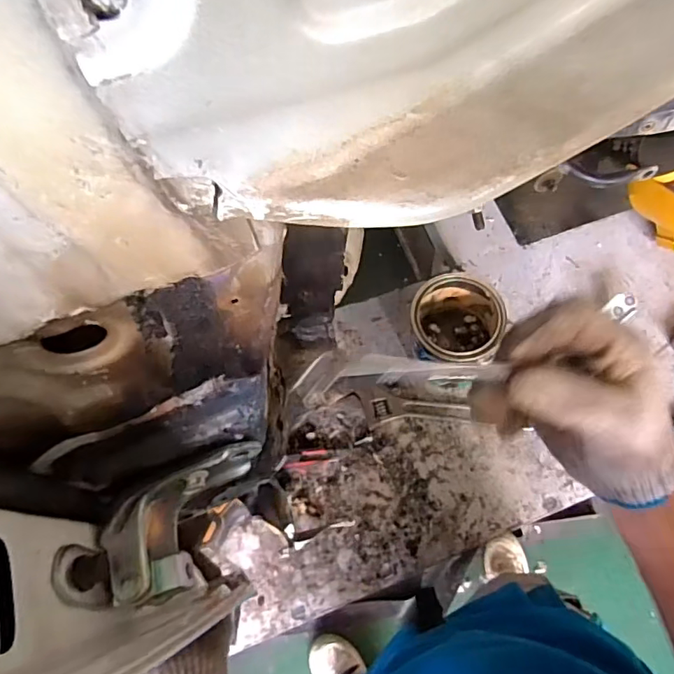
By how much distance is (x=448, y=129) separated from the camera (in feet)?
0.411

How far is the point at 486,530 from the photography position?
842 millimetres

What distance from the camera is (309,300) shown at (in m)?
0.384

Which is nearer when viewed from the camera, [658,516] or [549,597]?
[658,516]

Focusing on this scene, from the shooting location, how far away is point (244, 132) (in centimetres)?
12.1

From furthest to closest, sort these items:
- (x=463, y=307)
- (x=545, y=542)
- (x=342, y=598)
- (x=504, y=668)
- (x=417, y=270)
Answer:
(x=417, y=270) → (x=545, y=542) → (x=463, y=307) → (x=342, y=598) → (x=504, y=668)

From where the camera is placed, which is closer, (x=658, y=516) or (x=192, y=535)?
(x=658, y=516)

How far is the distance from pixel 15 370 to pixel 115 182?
0.098m

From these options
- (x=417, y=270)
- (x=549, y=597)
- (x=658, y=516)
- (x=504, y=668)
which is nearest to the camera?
(x=658, y=516)

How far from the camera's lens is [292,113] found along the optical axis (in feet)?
0.395

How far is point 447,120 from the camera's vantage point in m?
0.125

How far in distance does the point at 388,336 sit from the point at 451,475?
0.282 meters

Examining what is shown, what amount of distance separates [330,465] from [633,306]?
25.45 inches

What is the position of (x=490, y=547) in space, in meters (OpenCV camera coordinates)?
(0.395, 0.527, 1.265)

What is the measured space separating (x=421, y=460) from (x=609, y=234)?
2.119 feet

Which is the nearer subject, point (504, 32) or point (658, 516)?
point (504, 32)

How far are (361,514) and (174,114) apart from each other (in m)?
0.846

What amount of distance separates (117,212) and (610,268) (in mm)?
1087

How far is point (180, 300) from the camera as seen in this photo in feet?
0.620

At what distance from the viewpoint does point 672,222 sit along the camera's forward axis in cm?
90.3

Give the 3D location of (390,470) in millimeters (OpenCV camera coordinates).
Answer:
(102, 232, 896)

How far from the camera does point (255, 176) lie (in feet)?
0.435

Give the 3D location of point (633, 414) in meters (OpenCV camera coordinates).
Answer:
(0.156, 0.041, 0.249)
